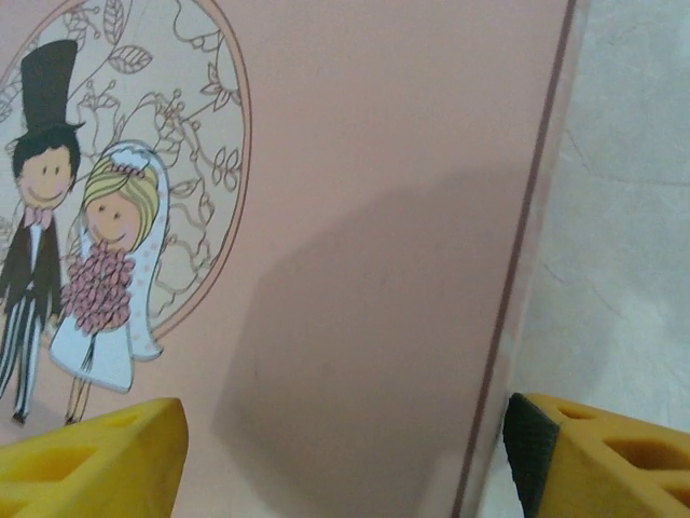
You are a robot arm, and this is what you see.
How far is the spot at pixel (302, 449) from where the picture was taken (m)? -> 0.097
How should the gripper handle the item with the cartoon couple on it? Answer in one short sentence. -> Grip it lightly by the edge so it doesn't bend or crease.
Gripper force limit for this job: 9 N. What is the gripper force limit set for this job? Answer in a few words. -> 9 N
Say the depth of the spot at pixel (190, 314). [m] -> 0.110
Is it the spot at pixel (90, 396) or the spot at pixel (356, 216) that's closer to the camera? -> spot at pixel (356, 216)
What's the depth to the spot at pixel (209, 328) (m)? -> 0.108
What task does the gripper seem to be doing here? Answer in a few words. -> Reaching for a decorated pink card
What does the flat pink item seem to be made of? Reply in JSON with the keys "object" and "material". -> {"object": "flat pink item", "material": "paper or card"}
